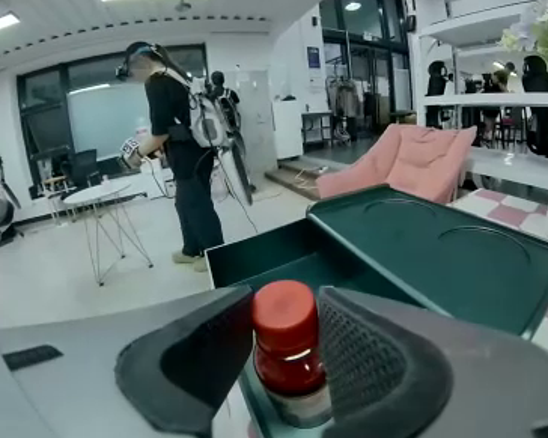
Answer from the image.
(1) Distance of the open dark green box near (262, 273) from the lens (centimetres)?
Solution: 29.2 cm
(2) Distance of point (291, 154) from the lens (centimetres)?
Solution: 400.7 cm
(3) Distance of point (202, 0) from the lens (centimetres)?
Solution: 232.7 cm
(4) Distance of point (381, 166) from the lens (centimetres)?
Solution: 131.8 cm
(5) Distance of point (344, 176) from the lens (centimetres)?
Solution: 131.1 cm
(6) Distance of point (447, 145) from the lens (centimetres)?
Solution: 95.7 cm
